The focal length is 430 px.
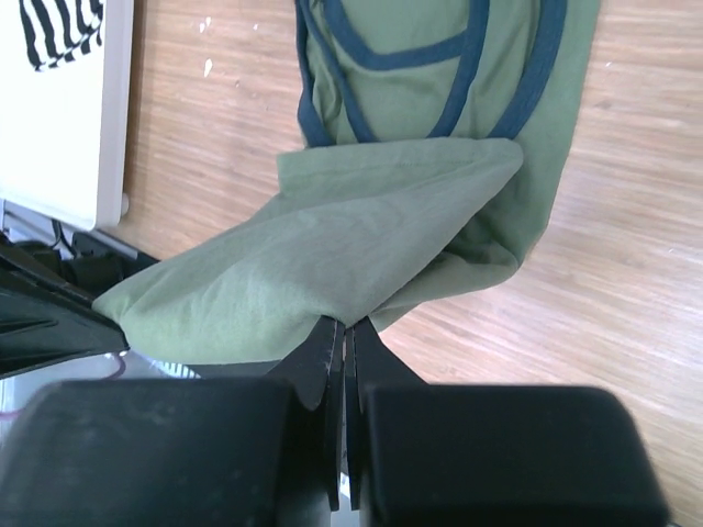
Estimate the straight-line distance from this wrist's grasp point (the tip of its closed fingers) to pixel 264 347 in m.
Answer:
0.042

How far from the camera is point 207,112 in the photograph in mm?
448

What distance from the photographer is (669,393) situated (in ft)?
0.893

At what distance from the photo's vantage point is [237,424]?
0.033 meters

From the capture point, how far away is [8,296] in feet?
0.699

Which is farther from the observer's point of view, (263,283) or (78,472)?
(263,283)

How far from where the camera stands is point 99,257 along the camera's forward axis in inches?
20.58

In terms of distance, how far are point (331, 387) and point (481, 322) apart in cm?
27.1

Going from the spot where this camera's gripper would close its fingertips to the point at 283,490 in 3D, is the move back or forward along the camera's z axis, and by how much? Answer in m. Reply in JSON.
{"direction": "back", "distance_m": 0.107}

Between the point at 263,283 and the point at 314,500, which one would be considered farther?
the point at 263,283

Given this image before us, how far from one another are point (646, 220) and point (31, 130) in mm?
719

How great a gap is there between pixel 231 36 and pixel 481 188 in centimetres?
30.7

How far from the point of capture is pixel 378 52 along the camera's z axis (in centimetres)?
34.6

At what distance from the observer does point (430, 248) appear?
0.204 meters

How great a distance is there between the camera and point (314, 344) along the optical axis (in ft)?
0.341

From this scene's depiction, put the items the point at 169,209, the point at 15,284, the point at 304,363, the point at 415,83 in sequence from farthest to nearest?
the point at 169,209 → the point at 415,83 → the point at 15,284 → the point at 304,363

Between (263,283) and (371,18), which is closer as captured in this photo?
(263,283)

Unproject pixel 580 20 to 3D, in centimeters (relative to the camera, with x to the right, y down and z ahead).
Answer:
(14.6, -15.6, 27.3)

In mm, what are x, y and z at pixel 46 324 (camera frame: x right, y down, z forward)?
(-161, 32, 224)

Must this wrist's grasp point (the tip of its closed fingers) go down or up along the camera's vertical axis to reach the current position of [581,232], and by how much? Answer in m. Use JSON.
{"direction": "up", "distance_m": 0.039}

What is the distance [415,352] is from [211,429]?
33.8 cm

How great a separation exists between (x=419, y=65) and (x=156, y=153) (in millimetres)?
325

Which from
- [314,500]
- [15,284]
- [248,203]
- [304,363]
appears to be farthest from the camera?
[248,203]

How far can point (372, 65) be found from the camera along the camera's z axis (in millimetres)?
348

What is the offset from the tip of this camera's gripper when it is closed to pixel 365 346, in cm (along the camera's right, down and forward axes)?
(0.6, 0.2, -4.7)

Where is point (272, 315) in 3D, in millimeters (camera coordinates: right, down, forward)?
(-30, 20, 164)

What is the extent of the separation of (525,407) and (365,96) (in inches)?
14.00
